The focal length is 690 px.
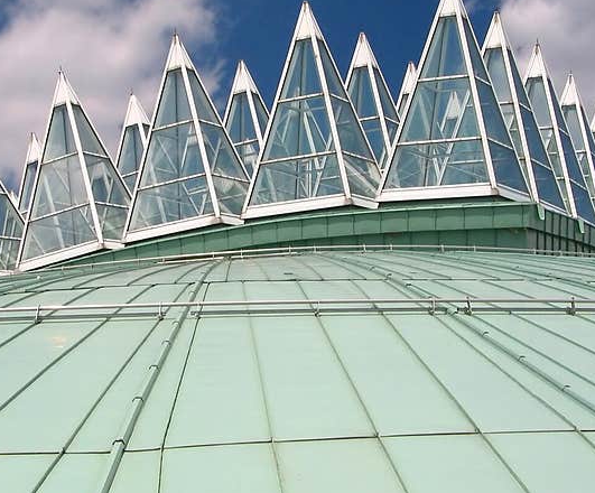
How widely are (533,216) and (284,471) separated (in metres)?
25.8

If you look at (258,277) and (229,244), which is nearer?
(258,277)

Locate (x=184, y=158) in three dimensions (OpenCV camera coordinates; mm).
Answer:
(-6612, -5150, 39784)

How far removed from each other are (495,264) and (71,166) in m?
29.6

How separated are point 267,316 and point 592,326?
705 centimetres

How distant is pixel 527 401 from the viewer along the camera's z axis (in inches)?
441

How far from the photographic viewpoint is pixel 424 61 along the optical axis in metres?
34.3

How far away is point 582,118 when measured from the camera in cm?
6014

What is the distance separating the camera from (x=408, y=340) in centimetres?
1356

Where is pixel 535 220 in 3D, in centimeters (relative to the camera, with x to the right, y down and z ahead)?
(1087, -124, 3212)

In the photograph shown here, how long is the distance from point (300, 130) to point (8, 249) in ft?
88.4

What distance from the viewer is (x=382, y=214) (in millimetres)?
31633

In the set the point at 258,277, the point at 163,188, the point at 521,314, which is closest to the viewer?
the point at 521,314

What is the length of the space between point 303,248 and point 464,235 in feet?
24.6

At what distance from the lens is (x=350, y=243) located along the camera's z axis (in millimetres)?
32316

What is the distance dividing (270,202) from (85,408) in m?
24.0

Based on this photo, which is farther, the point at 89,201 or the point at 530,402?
the point at 89,201

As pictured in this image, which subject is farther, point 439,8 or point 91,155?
point 91,155

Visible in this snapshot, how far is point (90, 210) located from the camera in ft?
136

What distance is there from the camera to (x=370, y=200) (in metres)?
32.9

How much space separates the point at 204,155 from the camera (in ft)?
124

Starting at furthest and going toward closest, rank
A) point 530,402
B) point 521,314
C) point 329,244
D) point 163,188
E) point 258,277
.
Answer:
point 163,188 > point 329,244 > point 258,277 > point 521,314 > point 530,402

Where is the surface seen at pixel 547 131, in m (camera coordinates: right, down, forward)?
(17.85, -8.27, 49.89)
